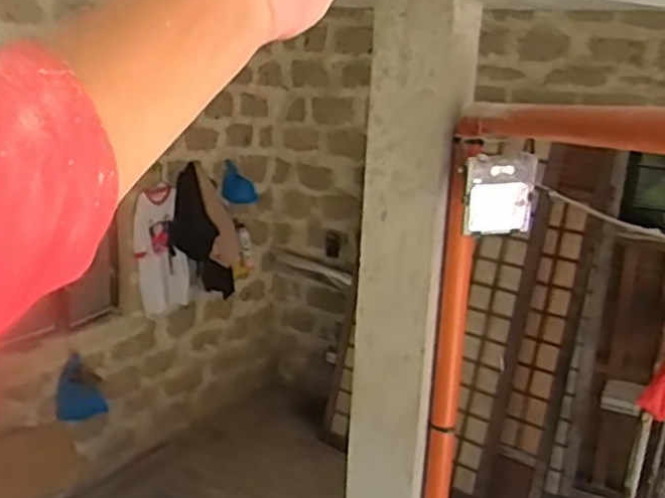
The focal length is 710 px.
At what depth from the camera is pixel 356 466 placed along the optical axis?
2.301 meters

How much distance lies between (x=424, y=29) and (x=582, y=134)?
0.718 m

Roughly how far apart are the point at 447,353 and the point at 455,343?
0.040m

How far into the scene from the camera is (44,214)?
26.6cm

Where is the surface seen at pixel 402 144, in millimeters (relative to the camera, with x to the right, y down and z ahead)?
(199, -297, 2014)

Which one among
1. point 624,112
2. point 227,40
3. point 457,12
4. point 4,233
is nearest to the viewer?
point 4,233

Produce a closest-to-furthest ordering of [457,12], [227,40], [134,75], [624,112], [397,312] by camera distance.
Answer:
[134,75]
[227,40]
[624,112]
[457,12]
[397,312]

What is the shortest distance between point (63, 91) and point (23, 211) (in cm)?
4.9

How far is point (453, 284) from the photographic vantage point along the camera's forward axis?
6.858ft

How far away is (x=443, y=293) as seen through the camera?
2094mm

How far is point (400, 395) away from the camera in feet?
7.194

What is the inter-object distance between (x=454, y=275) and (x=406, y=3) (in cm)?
79.9

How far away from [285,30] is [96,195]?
0.138 meters

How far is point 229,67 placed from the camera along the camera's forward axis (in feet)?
1.113

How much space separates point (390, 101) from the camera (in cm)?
200.5

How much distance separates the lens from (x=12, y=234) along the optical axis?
256 millimetres

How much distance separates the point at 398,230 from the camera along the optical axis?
2.076 metres

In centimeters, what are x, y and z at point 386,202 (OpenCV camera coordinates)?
(15.8, -13.5, 207.6)

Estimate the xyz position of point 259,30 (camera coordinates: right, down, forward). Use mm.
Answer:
(-35, -106, 345)

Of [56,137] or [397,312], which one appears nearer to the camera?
[56,137]

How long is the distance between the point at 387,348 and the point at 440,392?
21.3 cm

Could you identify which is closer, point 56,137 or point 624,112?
point 56,137

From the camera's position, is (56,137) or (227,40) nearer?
(56,137)
